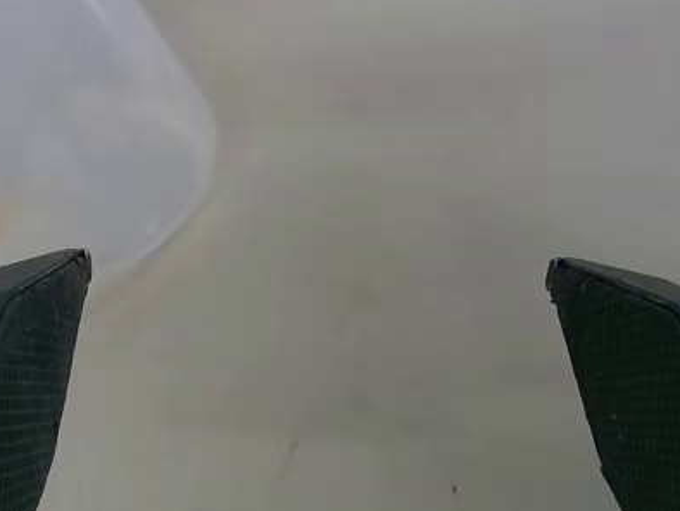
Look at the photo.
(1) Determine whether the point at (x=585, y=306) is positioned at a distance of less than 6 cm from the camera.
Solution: no
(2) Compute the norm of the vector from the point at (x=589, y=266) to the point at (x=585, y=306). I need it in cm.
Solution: Close to 0.6 cm.
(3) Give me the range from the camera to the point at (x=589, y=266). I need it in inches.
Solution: Roughly 3.9 in from the viewpoint.
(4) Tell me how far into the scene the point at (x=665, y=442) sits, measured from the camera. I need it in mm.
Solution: 78 mm from the camera.
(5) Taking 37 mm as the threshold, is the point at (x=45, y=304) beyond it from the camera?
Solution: yes
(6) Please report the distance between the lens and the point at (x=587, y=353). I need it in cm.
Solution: Somewhere near 9.5 cm.
